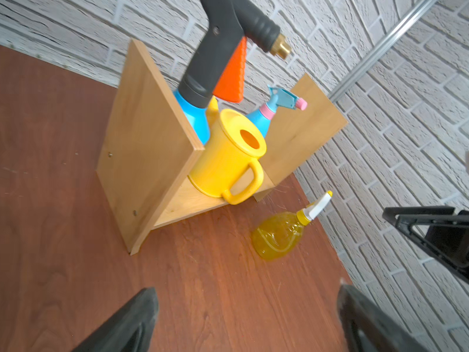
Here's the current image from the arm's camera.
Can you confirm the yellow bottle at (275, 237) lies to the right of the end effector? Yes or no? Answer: Yes.
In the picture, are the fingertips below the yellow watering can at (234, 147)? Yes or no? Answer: Yes.
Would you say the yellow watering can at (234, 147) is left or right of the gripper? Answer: Left.
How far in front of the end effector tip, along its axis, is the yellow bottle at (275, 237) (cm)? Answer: 27.6 cm.
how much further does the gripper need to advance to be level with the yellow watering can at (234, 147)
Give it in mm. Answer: 220 mm.
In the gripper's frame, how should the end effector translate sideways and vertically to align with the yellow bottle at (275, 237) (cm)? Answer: 5.9 cm to the right and 21.4 cm down.
